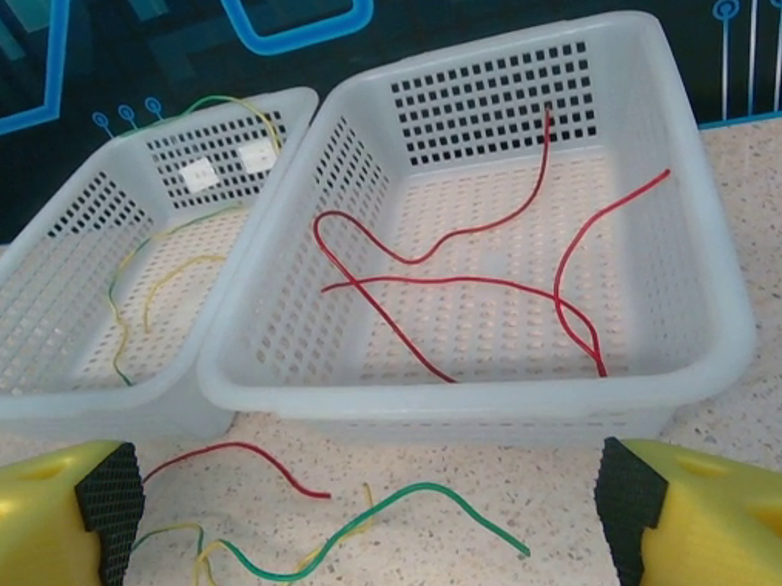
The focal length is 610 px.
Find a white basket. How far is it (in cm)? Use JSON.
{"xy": [423, 147], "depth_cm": 55.2}
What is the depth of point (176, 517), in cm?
38.7
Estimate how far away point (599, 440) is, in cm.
30.8
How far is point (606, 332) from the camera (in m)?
0.369
